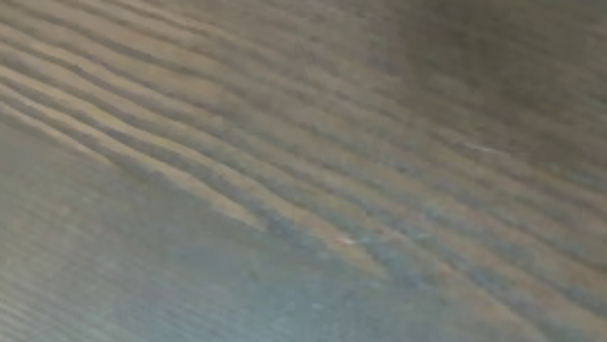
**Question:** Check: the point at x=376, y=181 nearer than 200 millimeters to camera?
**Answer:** No

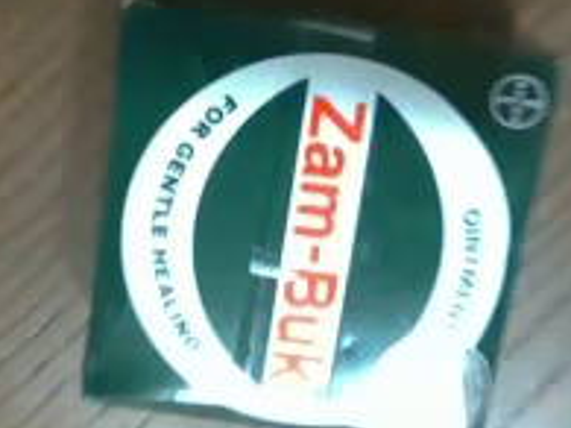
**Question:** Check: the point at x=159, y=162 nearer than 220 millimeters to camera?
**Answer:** Yes

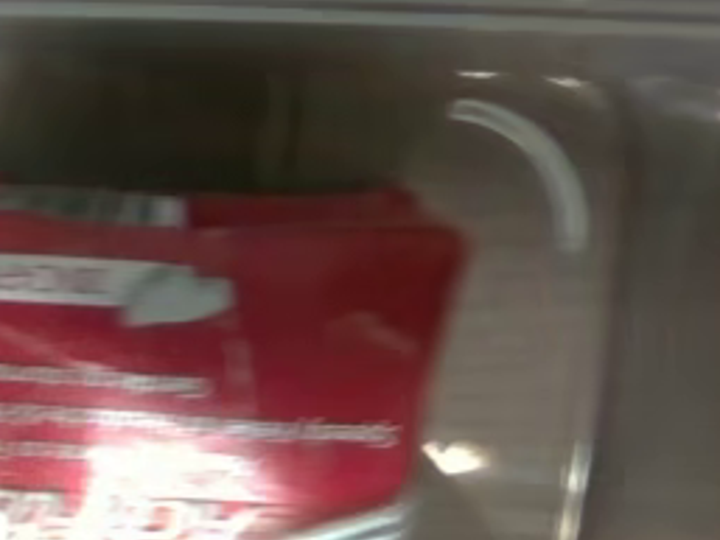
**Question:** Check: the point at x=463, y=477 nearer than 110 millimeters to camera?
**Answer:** No

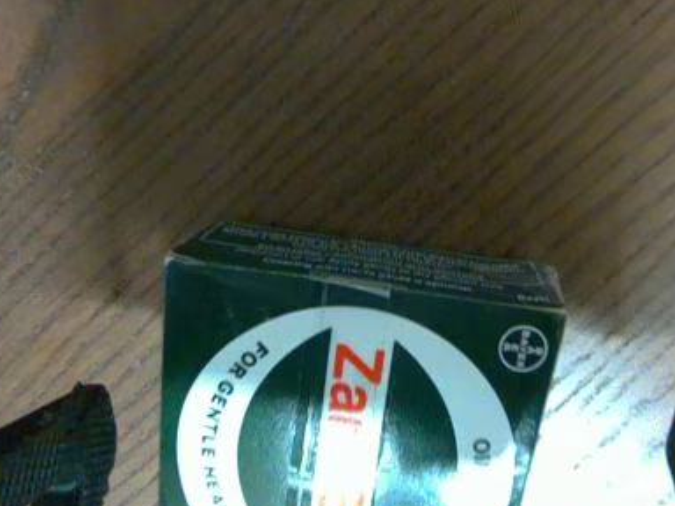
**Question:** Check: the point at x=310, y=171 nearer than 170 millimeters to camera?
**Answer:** Yes

